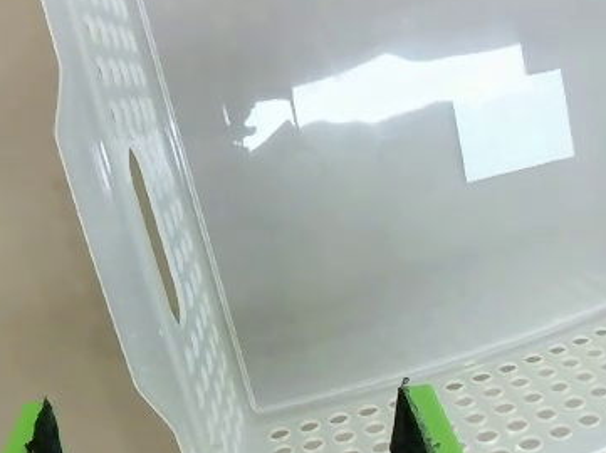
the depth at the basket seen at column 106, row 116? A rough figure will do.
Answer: 14 cm
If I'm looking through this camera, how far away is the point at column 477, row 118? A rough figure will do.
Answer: 22 cm
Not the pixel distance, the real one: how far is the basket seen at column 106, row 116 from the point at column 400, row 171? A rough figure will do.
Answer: 12 cm
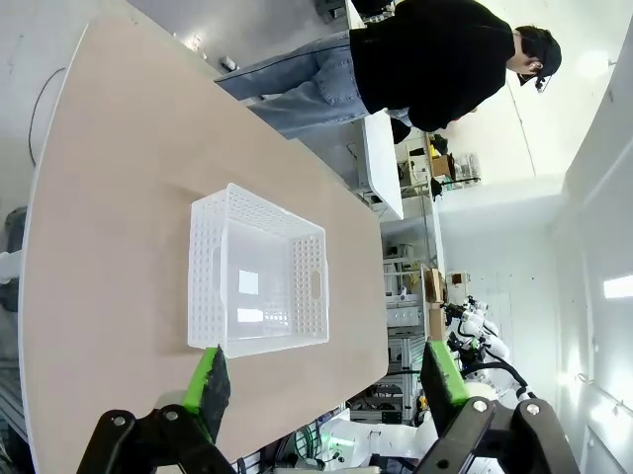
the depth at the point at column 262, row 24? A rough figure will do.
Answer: 223 cm
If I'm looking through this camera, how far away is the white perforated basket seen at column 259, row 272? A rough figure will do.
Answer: 59 cm
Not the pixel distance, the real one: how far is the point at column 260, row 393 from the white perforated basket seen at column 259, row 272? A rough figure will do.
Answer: 20 cm
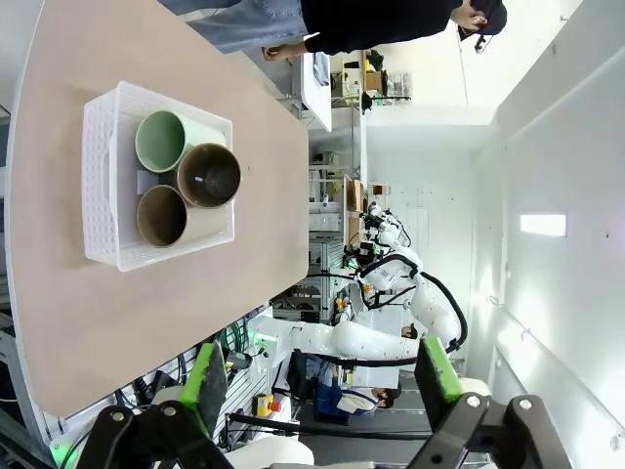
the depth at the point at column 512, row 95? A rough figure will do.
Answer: 320 cm
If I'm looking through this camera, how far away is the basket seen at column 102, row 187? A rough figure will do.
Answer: 37 cm
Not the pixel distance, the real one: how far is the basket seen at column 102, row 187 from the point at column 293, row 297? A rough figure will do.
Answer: 277 cm
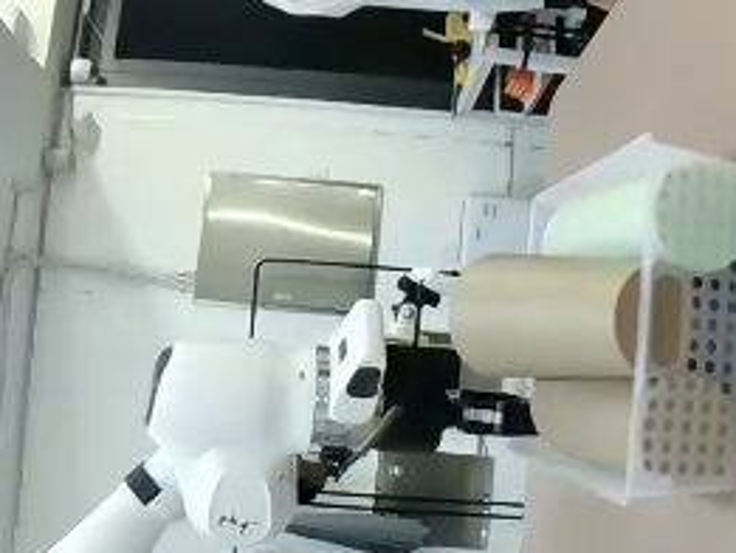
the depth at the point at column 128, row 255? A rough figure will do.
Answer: 442 cm
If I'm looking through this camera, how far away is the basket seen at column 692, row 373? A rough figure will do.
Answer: 57 cm
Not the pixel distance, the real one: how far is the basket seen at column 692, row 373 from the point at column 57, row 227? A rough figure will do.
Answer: 420 cm
